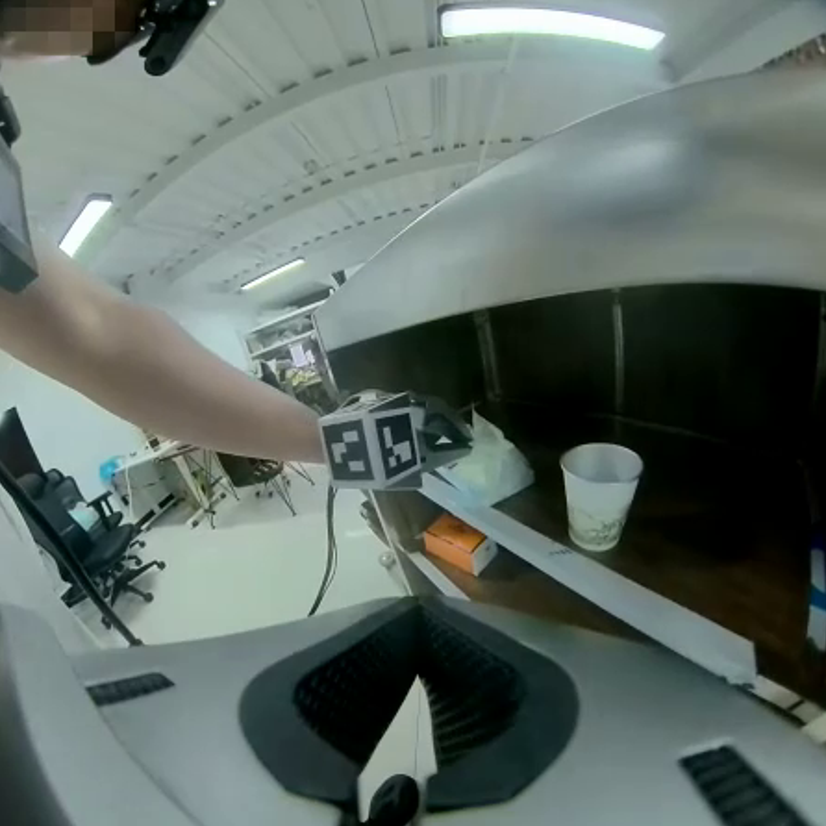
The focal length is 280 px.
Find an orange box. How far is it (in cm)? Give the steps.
Position in the image: (449, 539)
Opposite edges: (428, 529), (490, 559)
Apparent size = √((490 - 428)² + (559 - 529)²) = 69 px
Physical size ≈ 15.6 cm
Distance from the camera = focal length · physical size / apparent size = 280 · 15.6 / 69 = 63.3 cm
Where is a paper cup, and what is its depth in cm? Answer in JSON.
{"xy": [600, 473], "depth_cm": 24.3}
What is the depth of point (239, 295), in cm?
344.3
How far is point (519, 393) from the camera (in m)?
0.673
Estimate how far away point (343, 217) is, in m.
2.756
